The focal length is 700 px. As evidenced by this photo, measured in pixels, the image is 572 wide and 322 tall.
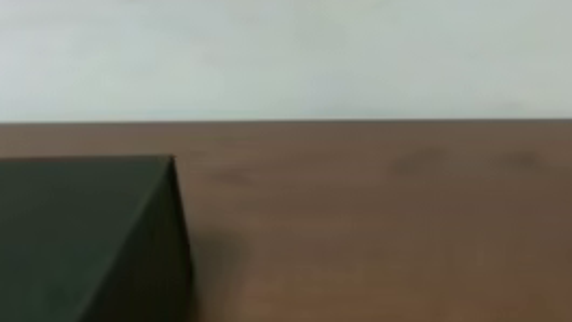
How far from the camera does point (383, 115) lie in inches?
24.52

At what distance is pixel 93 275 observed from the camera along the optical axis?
0.30 metres

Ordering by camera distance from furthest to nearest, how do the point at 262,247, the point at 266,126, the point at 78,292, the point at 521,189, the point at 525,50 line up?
1. the point at 266,126
2. the point at 525,50
3. the point at 521,189
4. the point at 262,247
5. the point at 78,292

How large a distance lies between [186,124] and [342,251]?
252mm

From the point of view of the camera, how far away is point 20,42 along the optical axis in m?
0.65

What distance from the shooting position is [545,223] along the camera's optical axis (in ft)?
1.46

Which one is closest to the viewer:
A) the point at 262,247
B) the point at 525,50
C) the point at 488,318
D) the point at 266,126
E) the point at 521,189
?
the point at 488,318

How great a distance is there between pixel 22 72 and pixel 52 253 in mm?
389

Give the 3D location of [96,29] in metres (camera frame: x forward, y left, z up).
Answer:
(0.633, 0.157, 0.110)

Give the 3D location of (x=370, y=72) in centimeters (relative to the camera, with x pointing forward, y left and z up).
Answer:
(60.8, -7.4, 7.6)

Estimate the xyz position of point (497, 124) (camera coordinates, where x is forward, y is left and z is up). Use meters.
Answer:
(0.595, -0.185, 0.032)

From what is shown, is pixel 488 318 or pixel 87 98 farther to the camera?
pixel 87 98

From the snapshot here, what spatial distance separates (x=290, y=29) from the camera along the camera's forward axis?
0.60 m

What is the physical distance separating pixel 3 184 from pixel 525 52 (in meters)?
0.41

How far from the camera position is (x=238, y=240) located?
1.504 feet

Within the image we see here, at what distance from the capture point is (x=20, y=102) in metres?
0.68

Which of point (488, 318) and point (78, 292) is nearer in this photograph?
point (78, 292)

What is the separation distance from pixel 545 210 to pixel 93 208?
0.29 metres

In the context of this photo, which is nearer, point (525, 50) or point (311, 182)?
point (311, 182)

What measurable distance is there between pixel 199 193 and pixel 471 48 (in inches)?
10.07

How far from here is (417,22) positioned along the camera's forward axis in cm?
58.3

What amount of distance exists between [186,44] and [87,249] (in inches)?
13.31

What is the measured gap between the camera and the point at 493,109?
23.74 inches
